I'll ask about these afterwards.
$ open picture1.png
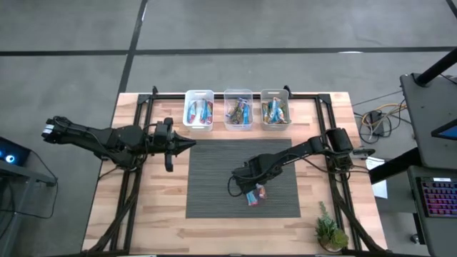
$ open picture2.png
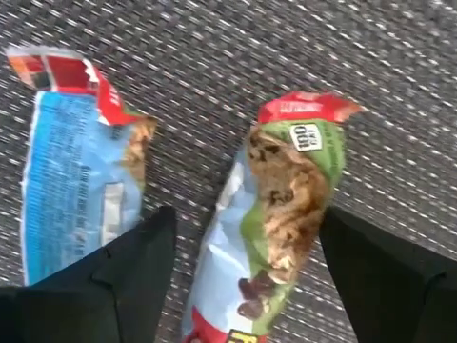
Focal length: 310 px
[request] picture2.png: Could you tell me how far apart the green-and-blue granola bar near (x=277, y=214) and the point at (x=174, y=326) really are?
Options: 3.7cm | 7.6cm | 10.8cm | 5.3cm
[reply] 7.6cm
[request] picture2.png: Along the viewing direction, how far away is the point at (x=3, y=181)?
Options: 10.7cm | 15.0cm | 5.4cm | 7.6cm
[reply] 10.7cm
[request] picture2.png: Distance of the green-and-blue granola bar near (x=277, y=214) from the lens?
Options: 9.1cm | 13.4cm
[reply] 9.1cm
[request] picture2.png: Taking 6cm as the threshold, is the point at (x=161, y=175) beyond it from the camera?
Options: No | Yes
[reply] Yes
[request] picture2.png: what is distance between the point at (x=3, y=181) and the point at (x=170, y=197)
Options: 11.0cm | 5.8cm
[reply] 5.8cm
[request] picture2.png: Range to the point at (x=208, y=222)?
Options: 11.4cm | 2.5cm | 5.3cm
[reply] 11.4cm
